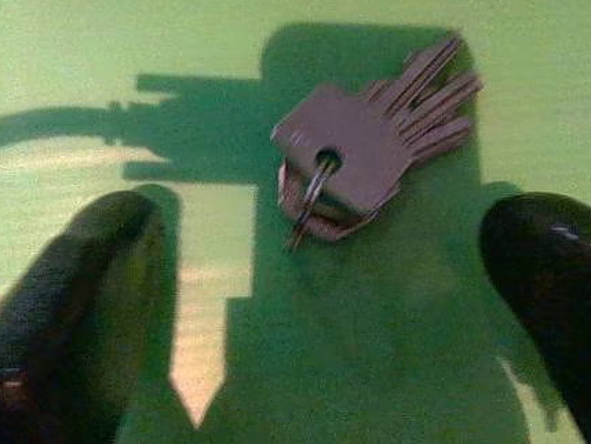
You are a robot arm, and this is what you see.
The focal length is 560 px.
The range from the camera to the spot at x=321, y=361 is 11 centimetres.
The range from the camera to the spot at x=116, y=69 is 11 centimetres.
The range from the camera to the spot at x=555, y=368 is 9 centimetres.
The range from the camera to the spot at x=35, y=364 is 6 centimetres.
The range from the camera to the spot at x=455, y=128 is 11 centimetres.
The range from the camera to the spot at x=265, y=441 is 11 centimetres.
